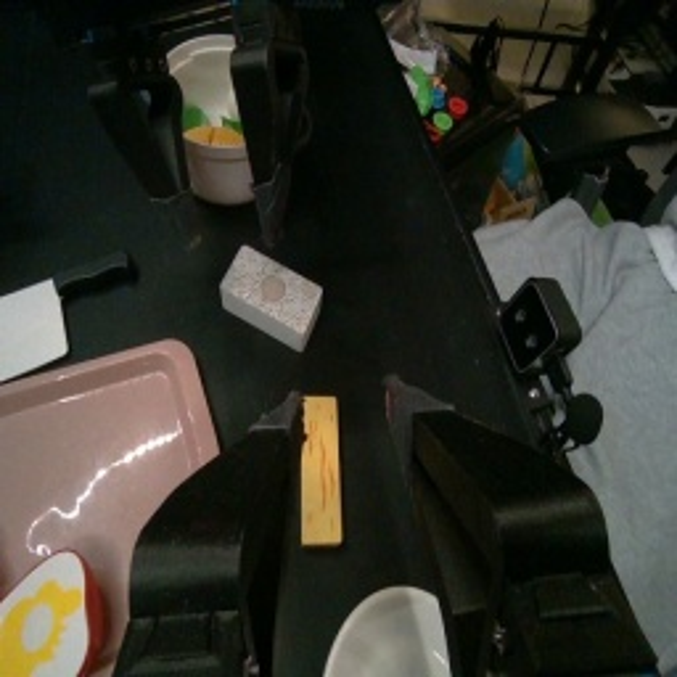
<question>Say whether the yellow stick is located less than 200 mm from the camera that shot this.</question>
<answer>no</answer>
